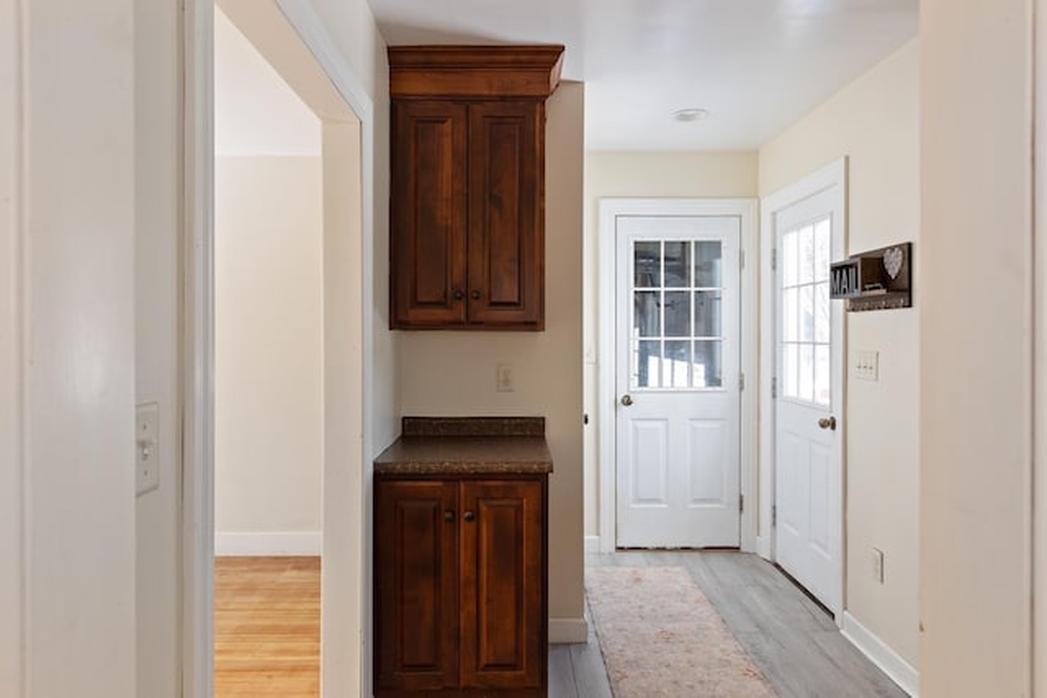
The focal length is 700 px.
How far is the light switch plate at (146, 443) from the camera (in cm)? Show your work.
Edge pixels: (147, 403), (147, 492)
True size ≈ 12.6 cm
Apparent size = 492 - 403 = 89 px
Depth = focal length · true size / apparent size = 700 · 12.6 / 89 = 99.1 cm
